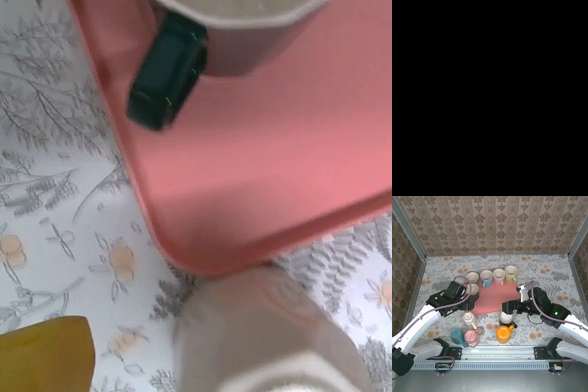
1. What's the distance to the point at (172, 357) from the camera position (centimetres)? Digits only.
25.5
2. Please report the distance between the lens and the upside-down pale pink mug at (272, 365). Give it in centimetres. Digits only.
14.7
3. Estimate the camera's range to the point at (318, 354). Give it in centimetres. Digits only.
15.0
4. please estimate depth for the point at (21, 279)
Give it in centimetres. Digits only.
25.4
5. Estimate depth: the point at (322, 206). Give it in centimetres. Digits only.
25.2
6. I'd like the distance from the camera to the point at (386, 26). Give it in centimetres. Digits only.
25.0
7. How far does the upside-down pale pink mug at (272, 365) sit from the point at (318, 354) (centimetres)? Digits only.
1.6
